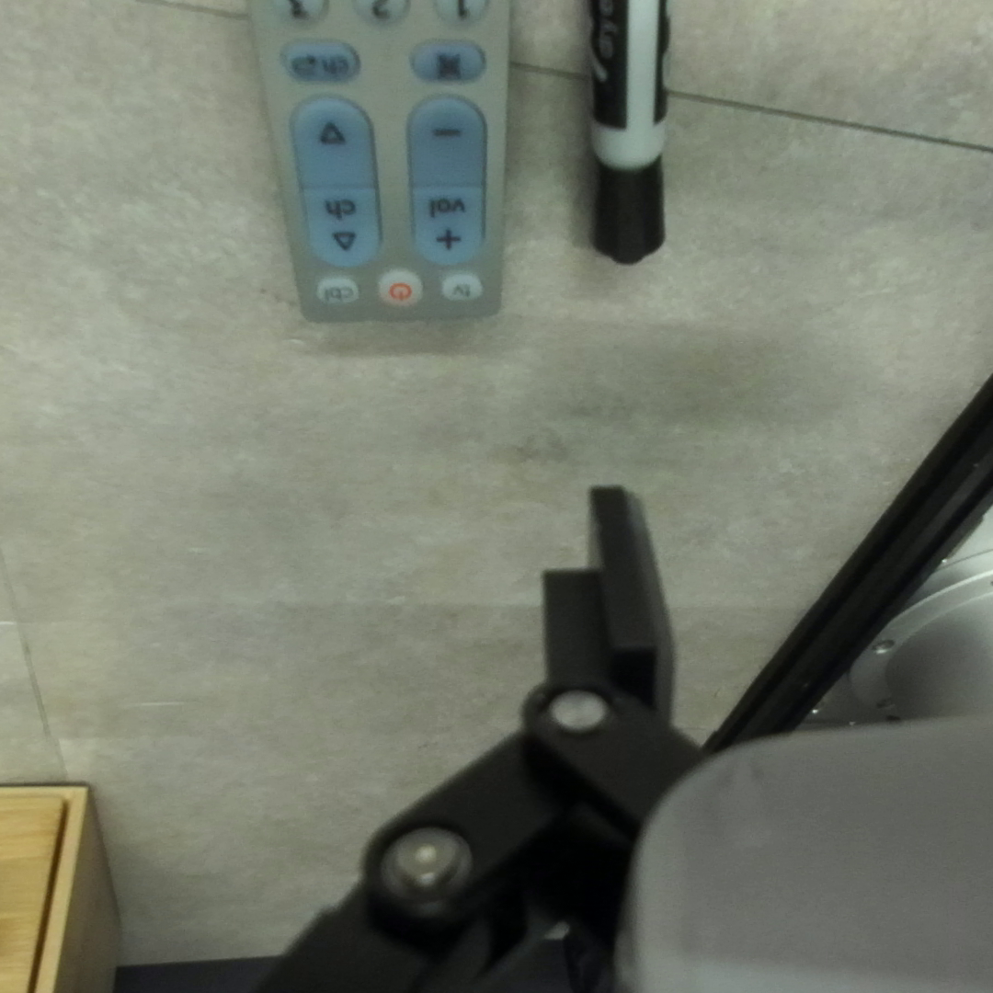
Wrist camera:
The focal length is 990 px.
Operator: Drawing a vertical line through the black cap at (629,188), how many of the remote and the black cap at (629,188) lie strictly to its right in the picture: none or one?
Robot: none
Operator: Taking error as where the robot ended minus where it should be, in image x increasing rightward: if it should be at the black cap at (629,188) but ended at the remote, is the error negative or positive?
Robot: negative
